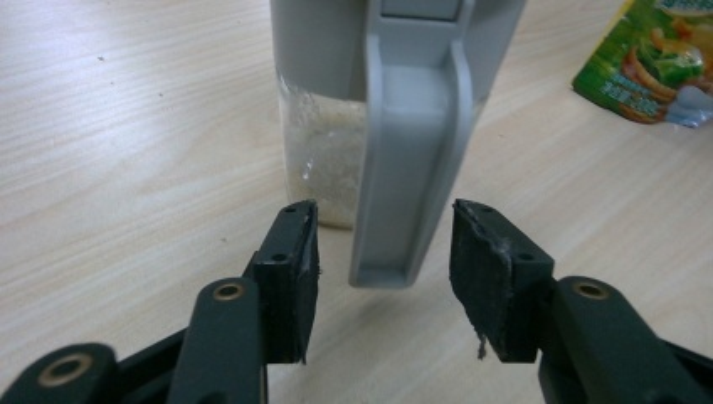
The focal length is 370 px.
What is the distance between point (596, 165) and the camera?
0.202 m

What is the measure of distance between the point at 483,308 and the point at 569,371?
0.022 metres

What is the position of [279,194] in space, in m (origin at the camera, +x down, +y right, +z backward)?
(-0.004, -0.035, -0.167)

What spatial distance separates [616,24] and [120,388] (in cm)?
28.9

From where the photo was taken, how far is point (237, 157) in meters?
0.179

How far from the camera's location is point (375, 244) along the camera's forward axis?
10.9 centimetres

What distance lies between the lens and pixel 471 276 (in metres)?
0.088

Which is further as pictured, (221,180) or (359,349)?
(221,180)

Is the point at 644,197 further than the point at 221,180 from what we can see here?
Yes

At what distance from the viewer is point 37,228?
5.68 inches

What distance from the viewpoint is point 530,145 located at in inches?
8.15

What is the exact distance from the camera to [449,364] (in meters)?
0.128

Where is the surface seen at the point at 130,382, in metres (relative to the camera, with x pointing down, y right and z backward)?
(0.030, -0.038, -0.061)

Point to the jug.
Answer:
[396,101]

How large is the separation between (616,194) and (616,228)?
0.024m

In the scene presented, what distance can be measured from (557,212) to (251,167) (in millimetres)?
150

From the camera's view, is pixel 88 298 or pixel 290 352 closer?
pixel 290 352

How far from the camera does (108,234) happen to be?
0.478 feet
